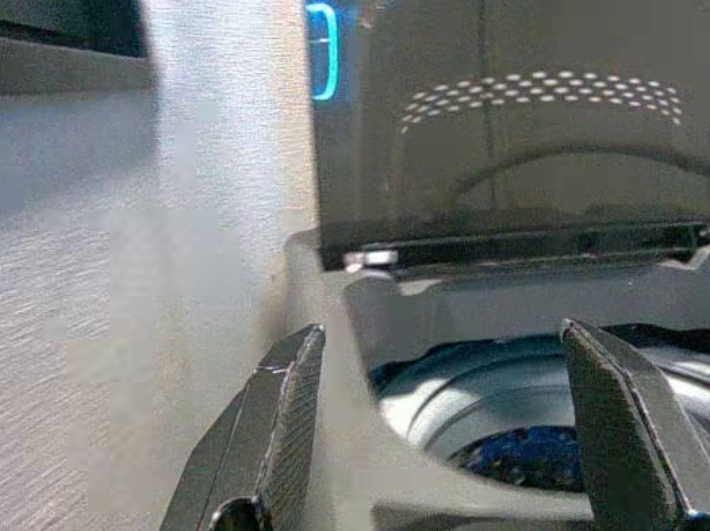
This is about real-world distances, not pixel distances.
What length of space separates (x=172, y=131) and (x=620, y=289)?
20.30 inches

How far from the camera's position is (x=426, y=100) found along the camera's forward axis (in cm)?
49.8

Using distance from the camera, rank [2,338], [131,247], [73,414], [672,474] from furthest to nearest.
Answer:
[131,247]
[73,414]
[2,338]
[672,474]

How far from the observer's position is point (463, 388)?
0.587 metres

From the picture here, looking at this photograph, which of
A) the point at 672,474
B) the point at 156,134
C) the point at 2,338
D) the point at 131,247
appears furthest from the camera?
the point at 156,134

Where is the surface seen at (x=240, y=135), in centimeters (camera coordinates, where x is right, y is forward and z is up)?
(-13.6, 66.8, 15.5)

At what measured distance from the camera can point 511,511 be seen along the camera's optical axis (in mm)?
253

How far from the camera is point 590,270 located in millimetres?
538

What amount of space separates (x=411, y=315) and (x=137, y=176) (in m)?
0.288

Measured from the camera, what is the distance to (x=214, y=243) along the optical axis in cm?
70.8

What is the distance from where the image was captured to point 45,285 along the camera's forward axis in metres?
0.320

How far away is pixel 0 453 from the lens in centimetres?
25.9

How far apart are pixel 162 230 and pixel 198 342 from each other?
17.3cm

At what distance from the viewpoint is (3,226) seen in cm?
28.1

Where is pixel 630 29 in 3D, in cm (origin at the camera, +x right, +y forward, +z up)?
(25.1, 49.7, 21.5)

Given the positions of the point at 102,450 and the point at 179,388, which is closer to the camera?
the point at 102,450

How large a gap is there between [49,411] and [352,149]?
0.315m

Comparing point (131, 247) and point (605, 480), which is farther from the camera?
point (131, 247)

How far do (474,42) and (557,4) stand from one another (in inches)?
3.18

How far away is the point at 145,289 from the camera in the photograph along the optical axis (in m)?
0.518

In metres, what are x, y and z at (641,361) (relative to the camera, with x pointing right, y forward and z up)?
(0.047, 0.088, -0.016)

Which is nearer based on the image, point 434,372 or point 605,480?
point 605,480

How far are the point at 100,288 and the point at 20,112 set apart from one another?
13.7 centimetres
